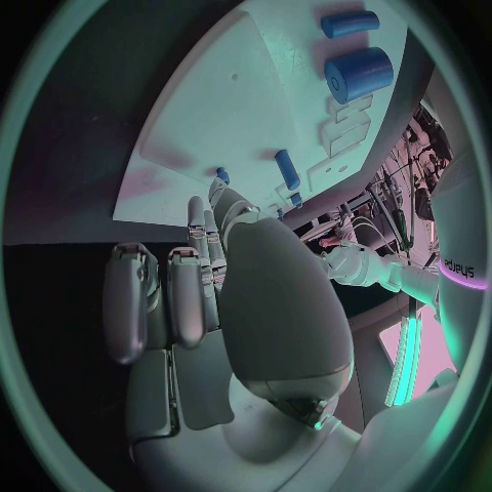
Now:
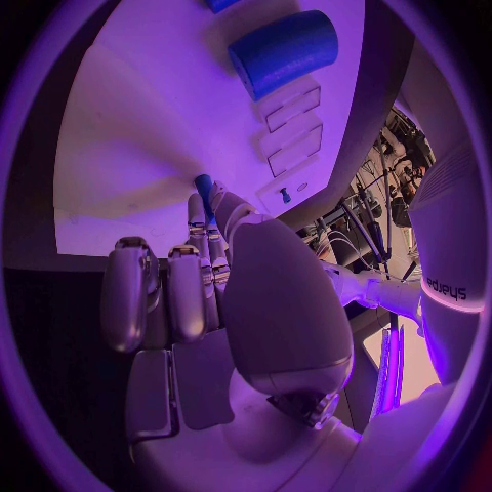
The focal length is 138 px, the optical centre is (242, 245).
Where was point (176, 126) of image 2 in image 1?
[275, 105]
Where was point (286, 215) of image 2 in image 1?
[323, 194]
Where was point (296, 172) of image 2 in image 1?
[342, 156]
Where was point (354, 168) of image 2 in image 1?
[384, 156]
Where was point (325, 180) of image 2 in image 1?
[360, 165]
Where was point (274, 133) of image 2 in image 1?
[338, 124]
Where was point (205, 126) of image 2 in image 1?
[294, 110]
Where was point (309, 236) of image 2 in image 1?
[332, 220]
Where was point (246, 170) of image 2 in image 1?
[307, 150]
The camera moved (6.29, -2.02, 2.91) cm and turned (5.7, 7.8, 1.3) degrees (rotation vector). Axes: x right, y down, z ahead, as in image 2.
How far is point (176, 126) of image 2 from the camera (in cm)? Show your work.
Same point in image 1: (275, 105)
Lens distortion: too large to triangulate
Depth by eye ≈ 8.3 cm
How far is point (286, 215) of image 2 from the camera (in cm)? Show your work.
Same point in image 1: (323, 194)
Lens distortion: too large to triangulate
Depth by eye ≈ 38.9 cm
